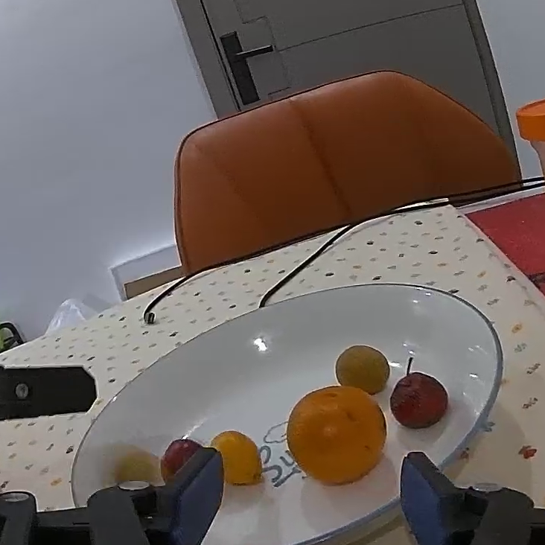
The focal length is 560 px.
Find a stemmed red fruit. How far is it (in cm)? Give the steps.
Pixel: (417, 400)
Edges: (410, 428), (428, 374)
Apparent size = sqrt((428 - 410)^2 + (428 - 374)^2) = 57 px
True size ≈ 2.5 cm
Depth = focal length * true size / apparent size = 560 * 2.5 / 57 = 24.6 cm
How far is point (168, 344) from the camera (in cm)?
45.4
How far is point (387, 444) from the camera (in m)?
0.24
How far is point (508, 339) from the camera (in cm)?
29.0
